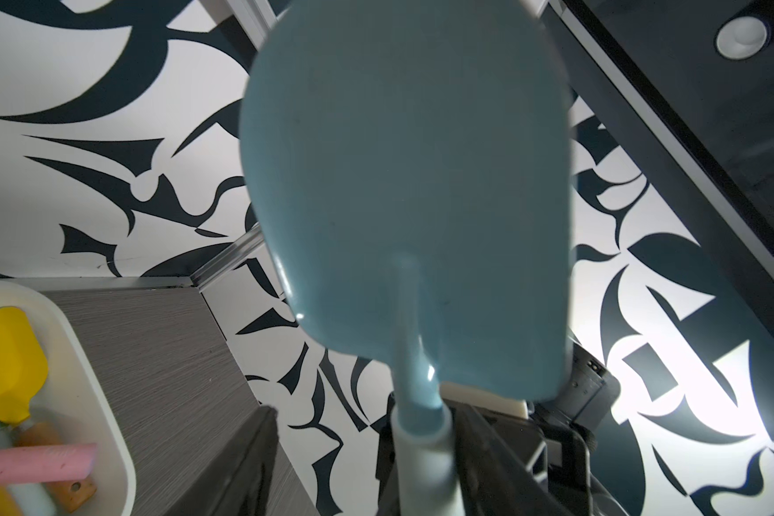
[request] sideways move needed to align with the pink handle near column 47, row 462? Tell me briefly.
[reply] About 25.3 centimetres to the left.
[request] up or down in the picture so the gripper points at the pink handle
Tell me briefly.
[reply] Down, as the camera sees it.
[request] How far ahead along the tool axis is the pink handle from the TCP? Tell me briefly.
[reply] Approx. 8.1 centimetres.
